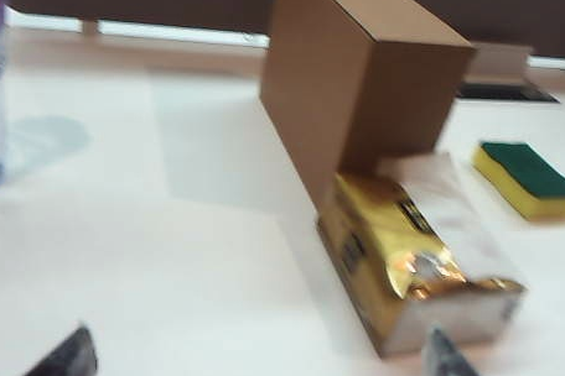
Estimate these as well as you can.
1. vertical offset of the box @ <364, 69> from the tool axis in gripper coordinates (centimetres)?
8.6cm down
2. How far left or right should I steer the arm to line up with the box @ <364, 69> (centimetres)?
4.4cm right
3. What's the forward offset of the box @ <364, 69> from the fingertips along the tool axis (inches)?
~12.5in
